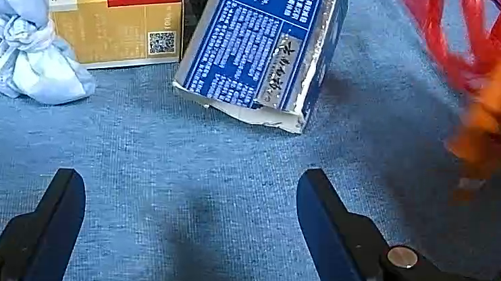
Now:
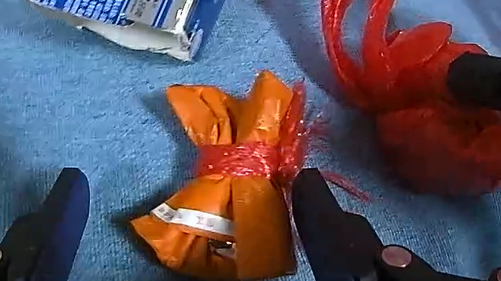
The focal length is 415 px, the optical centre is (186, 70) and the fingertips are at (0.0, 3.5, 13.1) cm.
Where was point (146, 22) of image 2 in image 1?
[273, 106]
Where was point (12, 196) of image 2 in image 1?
[165, 243]
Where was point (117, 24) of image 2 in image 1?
[249, 107]
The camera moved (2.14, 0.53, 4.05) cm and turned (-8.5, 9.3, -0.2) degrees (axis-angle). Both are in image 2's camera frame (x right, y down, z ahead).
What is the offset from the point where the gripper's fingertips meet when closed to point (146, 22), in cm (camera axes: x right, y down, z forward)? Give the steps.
Same point in image 1: (273, 106)
Lens distortion: small
With the camera's turn undone = (273, 106) rotated by (8.5, -9.3, 0.2) degrees = (204, 44)
Shift in x = 204 − 146 = 58 px
Pixels from centre = 204 − 186 = 18 px
Depth = (focal length × move right − pixels from centre × move ahead) ÷ shift = (415 × 2.14 − 18 × 4.05) ÷ 58 = (888.1 − 72.9) ÷ 58 = 815.2 ÷ 58 = 14.1 cm
Right of the camera = (x − centre x) × depth ÷ focal length = (146 − 186) × 14.1 ÷ 415 = -1.4 cm
Down from the camera = (y − centre y) × depth ÷ focal length = (22 − 70) × 14.1 ÷ 415 = -1.6 cm
Offset = (right, down, depth) − fingertips = (-1.4, -1.6, 14.1) − (0.0, 3.5, 13.1) = (-1.4, -5.1, 1.0) cm
Is that point where the fingertips would close? no
